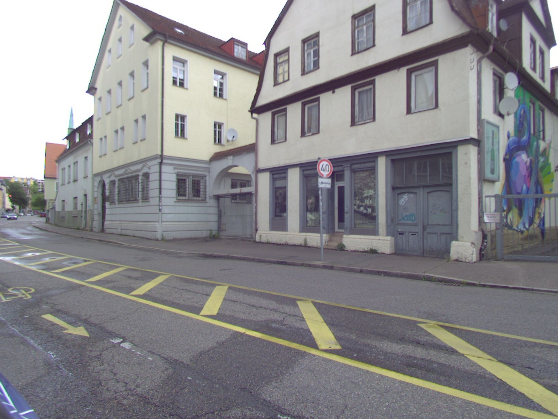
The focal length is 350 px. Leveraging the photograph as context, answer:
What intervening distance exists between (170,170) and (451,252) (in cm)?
1459

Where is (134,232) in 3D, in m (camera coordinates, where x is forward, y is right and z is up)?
(20.87, -8.74, -1.33)

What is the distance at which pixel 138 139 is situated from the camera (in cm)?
2062

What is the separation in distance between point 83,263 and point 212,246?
250 inches

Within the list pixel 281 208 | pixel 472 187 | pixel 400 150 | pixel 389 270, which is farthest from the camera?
pixel 281 208

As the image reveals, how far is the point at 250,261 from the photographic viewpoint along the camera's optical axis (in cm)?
1192

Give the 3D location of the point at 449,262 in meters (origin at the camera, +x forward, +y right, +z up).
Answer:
(10.43, 5.07, -1.53)

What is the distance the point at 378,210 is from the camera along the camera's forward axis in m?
12.8

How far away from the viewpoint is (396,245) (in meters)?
12.5

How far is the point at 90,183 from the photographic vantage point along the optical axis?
27.8 meters

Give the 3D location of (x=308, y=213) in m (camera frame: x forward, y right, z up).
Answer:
(15.52, 1.29, -0.16)

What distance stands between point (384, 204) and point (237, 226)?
11805mm

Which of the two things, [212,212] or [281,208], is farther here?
[212,212]

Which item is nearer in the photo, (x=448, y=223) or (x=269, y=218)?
(x=448, y=223)

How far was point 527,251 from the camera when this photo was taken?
12659 mm

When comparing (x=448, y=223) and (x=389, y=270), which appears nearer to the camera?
(x=389, y=270)

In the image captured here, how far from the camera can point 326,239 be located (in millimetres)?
14384

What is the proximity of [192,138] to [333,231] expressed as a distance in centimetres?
1031

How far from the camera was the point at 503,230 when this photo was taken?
10694 mm

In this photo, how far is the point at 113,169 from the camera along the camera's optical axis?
78.1ft

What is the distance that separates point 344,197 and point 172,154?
10194mm

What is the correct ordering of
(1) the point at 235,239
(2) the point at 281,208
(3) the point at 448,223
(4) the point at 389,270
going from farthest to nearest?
(1) the point at 235,239
(2) the point at 281,208
(3) the point at 448,223
(4) the point at 389,270

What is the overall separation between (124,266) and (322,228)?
792 cm
